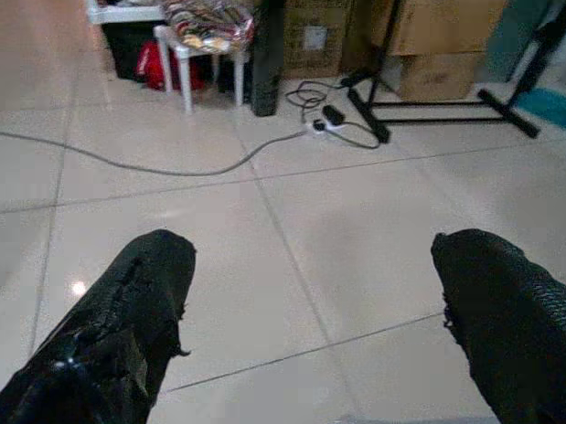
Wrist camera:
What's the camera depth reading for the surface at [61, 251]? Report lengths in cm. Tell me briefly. Roughly 89.3 cm.
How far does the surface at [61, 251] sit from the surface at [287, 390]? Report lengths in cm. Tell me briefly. approx 62.0 cm
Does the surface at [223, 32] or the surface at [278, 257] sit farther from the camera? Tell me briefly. Probably the surface at [223, 32].
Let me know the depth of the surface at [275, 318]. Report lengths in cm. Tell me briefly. Somewhere near 80.8 cm.
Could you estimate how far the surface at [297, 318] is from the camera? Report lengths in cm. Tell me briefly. The camera is 81.3 cm from the surface at [297, 318].
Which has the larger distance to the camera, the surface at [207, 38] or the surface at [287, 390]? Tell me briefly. The surface at [207, 38] is farther.
